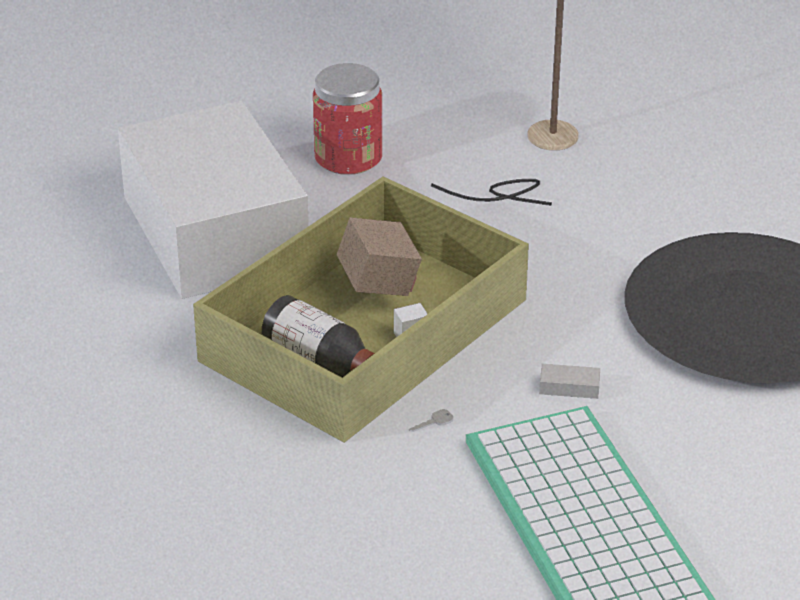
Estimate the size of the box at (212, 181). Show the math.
True span ≈ 17.4 cm
Edge pixels: (139, 223), (273, 148)
Span in the image = √((273 − 139)² + (223 − 148)²) = 154 px
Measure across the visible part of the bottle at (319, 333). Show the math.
True span ≈ 4.9 cm
Edge pixels: (307, 358), (329, 316)
Span in the image = √((329 − 307)² + (358 − 316)²) = 47 px
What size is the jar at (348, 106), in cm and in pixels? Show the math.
True span ≈ 12.8 cm
Edge pixels: (348, 63), (348, 174)
Span in the image = 174 − 63 = 111 px
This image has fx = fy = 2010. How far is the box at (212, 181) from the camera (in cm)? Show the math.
Depth = focal length × true span / span in the image = 2010 × 17.4 / 154 = 227.1 cm
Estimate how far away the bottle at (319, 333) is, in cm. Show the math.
Depth = focal length × true span / span in the image = 2010 × 4.9 / 47 = 209.6 cm
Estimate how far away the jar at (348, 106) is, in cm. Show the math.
Depth = focal length × true span / span in the image = 2010 × 12.8 / 111 = 231.8 cm
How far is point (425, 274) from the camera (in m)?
2.192
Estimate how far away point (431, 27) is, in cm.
262.6
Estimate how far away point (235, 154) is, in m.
2.212
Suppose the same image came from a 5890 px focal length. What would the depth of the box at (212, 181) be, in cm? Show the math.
Depth = focal length × true span / span in the image = 5890 × 17.4 / 154 = 665.5 cm
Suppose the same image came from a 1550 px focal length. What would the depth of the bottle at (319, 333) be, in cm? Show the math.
Depth = focal length × true span / span in the image = 1550 × 4.9 / 47 = 161.6 cm
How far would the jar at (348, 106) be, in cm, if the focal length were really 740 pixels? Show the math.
Depth = focal length × true span / span in the image = 740 × 12.8 / 111 = 85.3 cm
